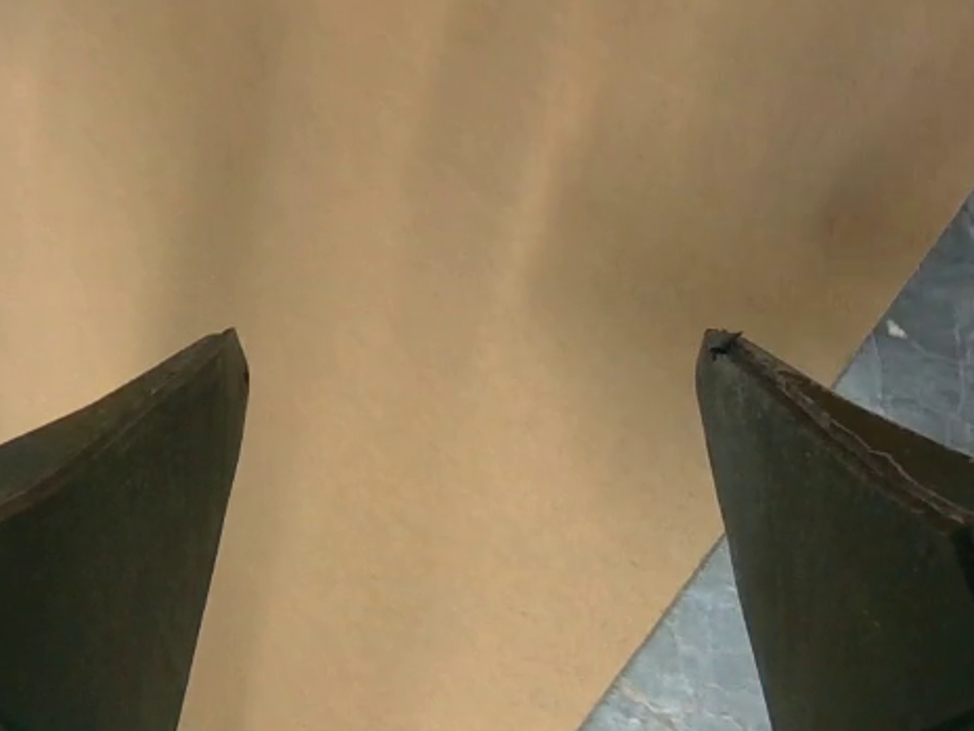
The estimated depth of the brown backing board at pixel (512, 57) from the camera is 199 millimetres.
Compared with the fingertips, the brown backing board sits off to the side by 9 millimetres right.
